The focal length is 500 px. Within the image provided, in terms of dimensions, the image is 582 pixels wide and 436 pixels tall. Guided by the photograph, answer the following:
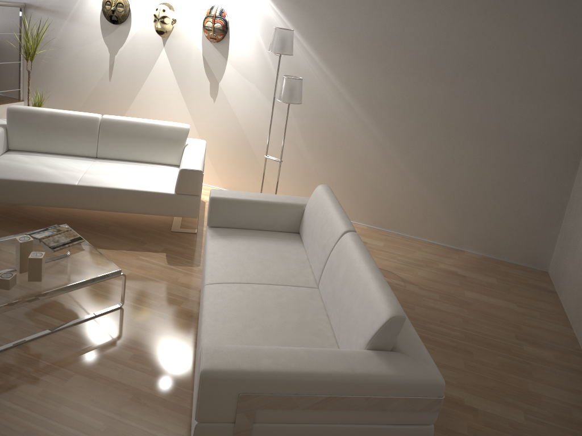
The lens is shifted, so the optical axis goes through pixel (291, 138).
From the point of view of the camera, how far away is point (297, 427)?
1769 mm

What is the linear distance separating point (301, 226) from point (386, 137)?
1.51 metres

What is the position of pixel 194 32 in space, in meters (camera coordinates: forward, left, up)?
(4.75, 0.92, 1.02)

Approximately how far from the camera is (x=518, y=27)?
392 cm

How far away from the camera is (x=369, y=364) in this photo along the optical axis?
182 centimetres

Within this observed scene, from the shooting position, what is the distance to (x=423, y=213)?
4.43m

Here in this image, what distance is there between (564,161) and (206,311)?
3.16 metres

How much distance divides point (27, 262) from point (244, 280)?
1158 millimetres

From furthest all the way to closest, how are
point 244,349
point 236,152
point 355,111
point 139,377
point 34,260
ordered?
point 236,152
point 355,111
point 34,260
point 139,377
point 244,349

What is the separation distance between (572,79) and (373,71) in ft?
5.08

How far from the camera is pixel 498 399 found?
8.50 ft

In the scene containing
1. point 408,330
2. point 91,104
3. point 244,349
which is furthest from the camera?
point 91,104

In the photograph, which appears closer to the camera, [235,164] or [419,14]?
[419,14]

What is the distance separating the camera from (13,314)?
2694 millimetres

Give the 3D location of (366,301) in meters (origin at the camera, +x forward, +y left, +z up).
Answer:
(2.06, -0.31, -0.68)

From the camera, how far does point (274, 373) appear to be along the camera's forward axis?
5.63 ft

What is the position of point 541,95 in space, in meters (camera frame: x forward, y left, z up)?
(3.97, -2.00, 0.35)

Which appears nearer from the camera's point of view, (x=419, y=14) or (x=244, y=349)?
(x=244, y=349)

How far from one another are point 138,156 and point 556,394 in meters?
3.34

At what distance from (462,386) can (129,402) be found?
1696 mm

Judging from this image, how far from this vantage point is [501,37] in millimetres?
3975

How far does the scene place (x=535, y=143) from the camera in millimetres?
4049

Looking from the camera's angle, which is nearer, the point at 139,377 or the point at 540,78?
the point at 139,377
